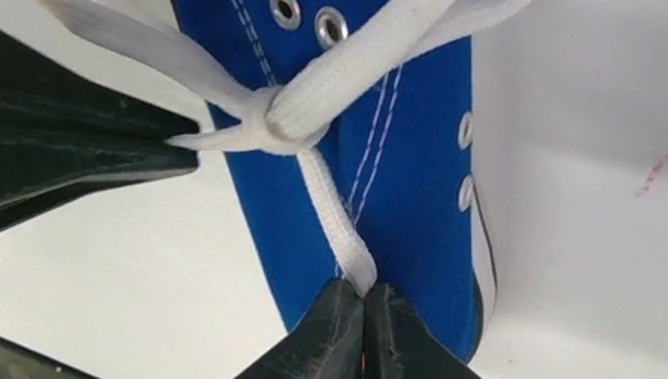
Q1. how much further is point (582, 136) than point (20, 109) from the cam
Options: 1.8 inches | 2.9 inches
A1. 1.8 inches

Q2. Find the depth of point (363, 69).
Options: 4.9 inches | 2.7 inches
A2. 4.9 inches

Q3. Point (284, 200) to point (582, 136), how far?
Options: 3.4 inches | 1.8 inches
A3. 3.4 inches

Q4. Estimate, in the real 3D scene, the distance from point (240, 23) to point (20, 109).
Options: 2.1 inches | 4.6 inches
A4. 2.1 inches

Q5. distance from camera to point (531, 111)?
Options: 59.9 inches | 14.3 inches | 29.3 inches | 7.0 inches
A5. 7.0 inches

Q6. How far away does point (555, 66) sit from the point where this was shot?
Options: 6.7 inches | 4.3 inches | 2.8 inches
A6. 6.7 inches

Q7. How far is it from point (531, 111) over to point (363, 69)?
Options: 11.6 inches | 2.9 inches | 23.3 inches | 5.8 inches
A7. 2.9 inches

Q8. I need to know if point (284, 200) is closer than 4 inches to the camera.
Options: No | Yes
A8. No

